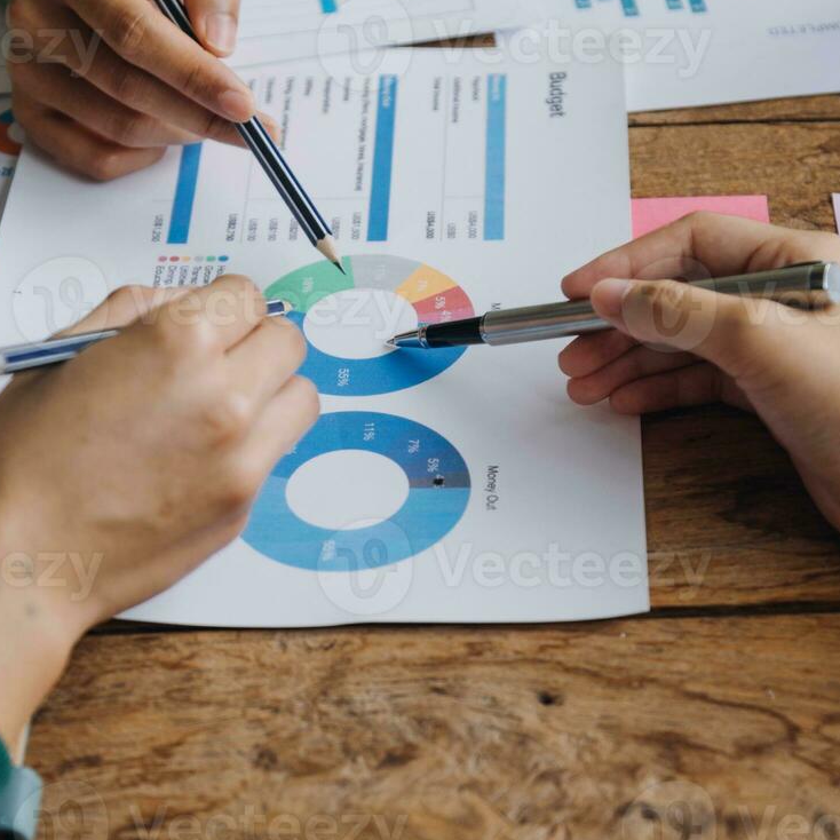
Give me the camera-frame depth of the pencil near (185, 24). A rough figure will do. approx. 586 millimetres
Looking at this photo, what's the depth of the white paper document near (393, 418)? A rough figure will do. approx. 537 millimetres
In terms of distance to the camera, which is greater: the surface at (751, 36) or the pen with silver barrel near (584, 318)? the surface at (751, 36)
